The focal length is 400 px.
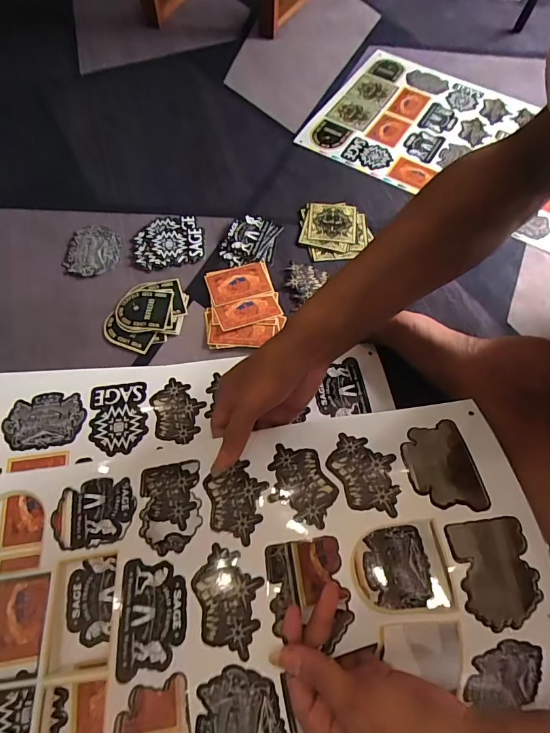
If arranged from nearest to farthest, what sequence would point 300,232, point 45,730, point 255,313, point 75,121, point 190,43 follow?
point 45,730 < point 255,313 < point 300,232 < point 75,121 < point 190,43

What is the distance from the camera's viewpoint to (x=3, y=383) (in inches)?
16.63

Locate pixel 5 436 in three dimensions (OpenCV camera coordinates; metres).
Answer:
(-0.265, 0.069, 0.392)

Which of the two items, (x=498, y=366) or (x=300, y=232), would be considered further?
(x=300, y=232)

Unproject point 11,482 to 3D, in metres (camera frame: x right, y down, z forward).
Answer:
(-0.248, 0.109, 0.375)

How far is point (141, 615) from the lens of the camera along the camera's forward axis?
1.017ft

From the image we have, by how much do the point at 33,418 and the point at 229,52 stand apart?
2.264 ft

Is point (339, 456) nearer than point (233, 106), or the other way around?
point (339, 456)

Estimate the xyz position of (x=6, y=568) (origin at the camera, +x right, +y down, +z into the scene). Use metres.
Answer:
(-0.234, 0.176, 0.347)

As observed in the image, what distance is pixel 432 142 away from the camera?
64.3cm

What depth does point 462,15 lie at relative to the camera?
782mm

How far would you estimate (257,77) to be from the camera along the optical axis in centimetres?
71.3

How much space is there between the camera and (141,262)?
1.752 feet

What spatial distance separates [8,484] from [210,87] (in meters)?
0.669

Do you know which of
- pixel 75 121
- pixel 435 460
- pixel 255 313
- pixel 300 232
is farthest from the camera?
pixel 75 121

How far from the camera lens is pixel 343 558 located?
0.301 metres

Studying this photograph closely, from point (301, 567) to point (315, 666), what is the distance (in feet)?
0.321

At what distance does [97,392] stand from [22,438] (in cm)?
8.1

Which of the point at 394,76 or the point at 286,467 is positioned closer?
the point at 286,467

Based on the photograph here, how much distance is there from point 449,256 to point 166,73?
604 millimetres

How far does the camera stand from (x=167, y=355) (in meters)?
0.478

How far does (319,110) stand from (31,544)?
71.2 centimetres

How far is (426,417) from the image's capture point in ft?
1.199
